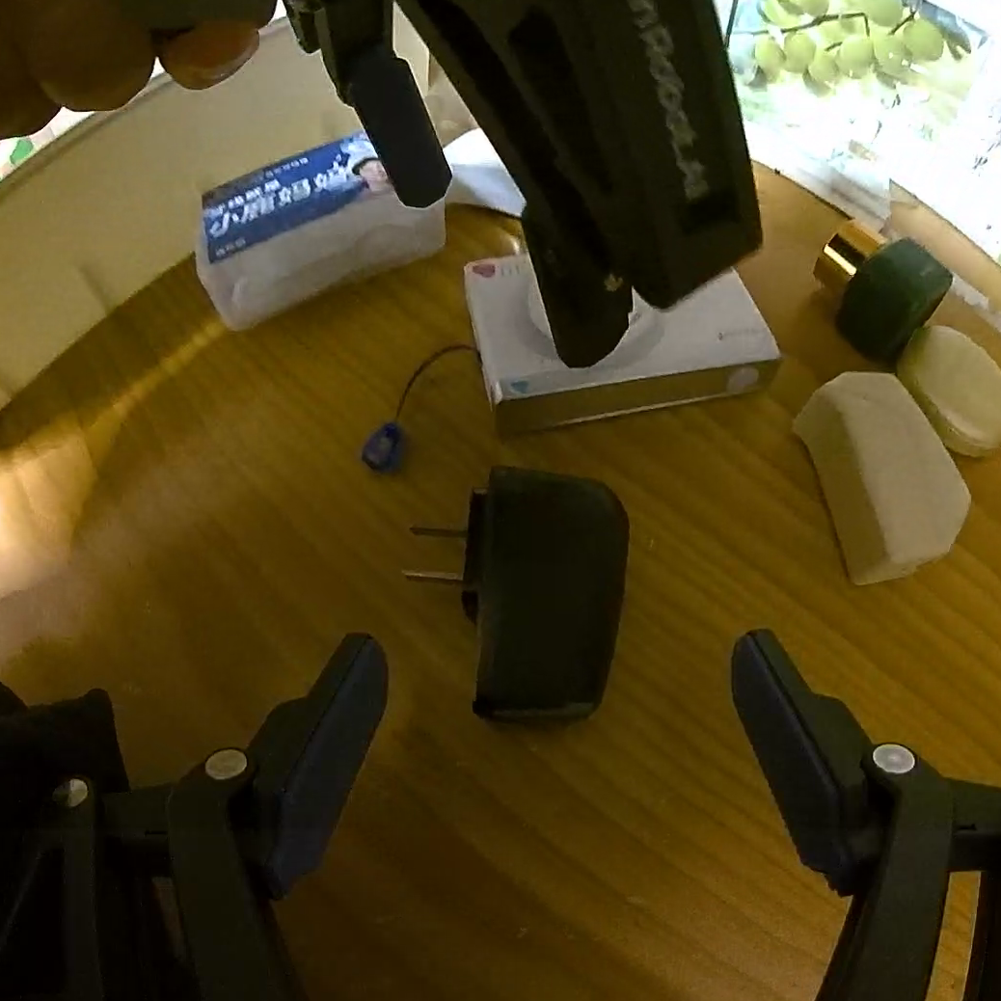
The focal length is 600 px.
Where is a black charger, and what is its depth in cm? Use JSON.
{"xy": [548, 592], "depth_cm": 12.9}
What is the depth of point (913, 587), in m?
0.157
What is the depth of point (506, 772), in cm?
13.2
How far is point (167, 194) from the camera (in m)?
0.170
